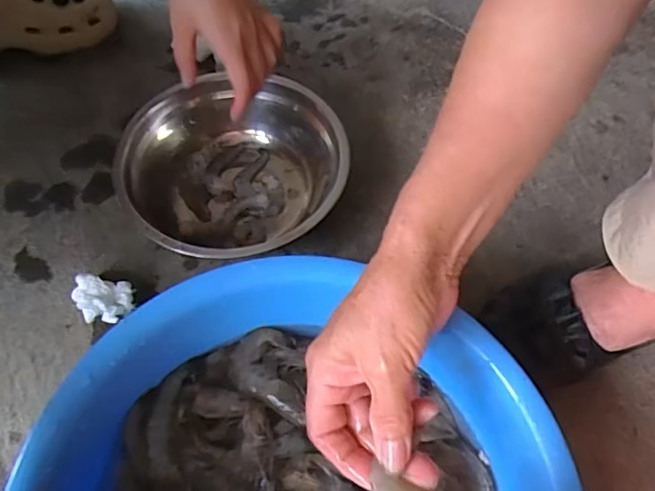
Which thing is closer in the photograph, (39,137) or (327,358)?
(327,358)

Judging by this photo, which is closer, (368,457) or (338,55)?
(368,457)

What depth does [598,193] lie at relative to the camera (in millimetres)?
575

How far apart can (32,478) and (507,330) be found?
0.36 meters

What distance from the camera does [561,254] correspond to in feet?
1.77

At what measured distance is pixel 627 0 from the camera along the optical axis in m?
0.31

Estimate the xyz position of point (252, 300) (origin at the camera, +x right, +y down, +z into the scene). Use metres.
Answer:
(-0.055, 0.041, 0.406)

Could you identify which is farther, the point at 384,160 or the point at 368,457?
the point at 384,160

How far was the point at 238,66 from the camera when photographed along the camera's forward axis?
0.43 meters

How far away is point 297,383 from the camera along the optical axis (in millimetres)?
418

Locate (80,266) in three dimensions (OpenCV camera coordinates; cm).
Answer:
(-23.7, 2.0, 53.2)

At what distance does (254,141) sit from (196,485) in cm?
34.4

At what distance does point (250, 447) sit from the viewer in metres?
0.39

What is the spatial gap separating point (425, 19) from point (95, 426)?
1.964ft

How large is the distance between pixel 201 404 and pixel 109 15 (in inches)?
19.29

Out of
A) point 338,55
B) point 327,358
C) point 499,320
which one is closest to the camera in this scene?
point 327,358

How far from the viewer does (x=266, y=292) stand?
40.6cm

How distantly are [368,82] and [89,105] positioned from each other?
1.054 feet

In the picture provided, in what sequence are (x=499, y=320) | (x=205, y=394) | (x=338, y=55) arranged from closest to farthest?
(x=205, y=394)
(x=499, y=320)
(x=338, y=55)

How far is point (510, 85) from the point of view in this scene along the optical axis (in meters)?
0.30

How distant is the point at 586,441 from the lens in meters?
0.47

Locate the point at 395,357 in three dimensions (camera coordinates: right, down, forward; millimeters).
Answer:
(34, 57, 280)

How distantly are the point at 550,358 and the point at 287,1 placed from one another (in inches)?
21.45
